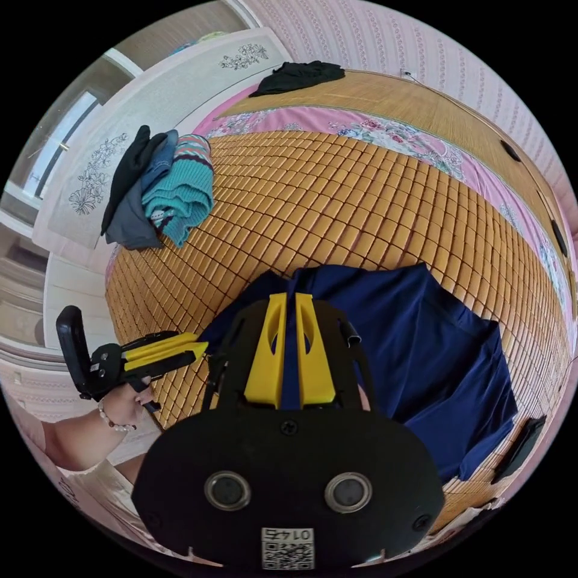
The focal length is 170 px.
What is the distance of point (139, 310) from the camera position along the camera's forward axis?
0.360 metres

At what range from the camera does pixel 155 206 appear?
0.898ft

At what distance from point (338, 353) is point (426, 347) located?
19.9cm

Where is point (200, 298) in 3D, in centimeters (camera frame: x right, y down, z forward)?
(-17.1, 0.7, 29.5)

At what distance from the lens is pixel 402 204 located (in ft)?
0.730

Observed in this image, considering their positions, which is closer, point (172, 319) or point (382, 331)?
point (382, 331)

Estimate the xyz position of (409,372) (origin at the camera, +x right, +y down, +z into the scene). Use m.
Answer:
(0.162, 0.104, 0.179)

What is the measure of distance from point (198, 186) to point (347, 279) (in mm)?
334

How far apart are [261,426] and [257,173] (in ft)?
1.377

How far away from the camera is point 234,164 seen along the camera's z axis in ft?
1.160

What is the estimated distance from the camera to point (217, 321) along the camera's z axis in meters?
0.259

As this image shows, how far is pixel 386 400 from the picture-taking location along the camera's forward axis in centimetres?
17.9

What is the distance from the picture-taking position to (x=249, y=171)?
1.068 ft

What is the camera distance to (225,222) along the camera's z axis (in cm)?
30.9

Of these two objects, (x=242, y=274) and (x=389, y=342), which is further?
(x=242, y=274)

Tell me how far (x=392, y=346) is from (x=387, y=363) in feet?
0.077

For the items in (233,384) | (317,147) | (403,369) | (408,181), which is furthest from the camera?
(317,147)

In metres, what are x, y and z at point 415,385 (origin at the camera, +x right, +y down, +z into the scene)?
(0.172, 0.124, 0.173)

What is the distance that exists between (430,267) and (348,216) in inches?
5.92

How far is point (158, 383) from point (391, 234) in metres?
0.571

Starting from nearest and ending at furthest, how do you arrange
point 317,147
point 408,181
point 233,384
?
point 233,384
point 408,181
point 317,147

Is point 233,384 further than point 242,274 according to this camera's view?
No

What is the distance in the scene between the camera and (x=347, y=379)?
63 mm
